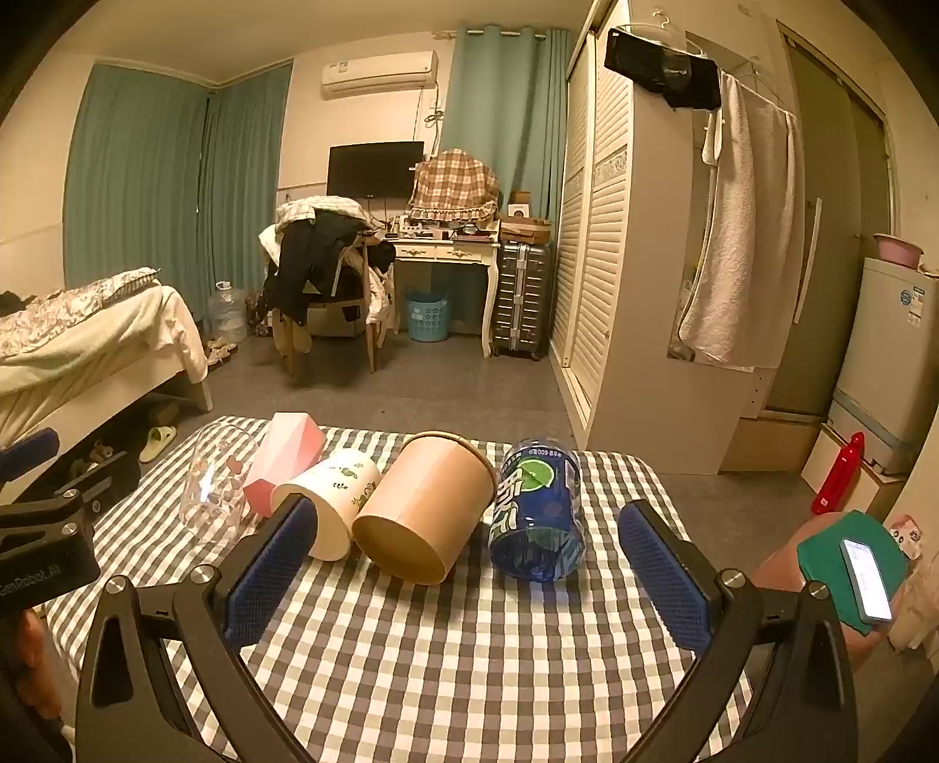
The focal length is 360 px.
**Using only one horizontal arrow key, which one, left or right, walks a crosshair from the blue bottle located at column 536, row 533 onto the white paper cup located at column 340, row 483?**
left

**If the blue bottle located at column 536, row 533 is to end up where the white paper cup located at column 340, row 483 is now, must it go right or left in the camera view?**
left

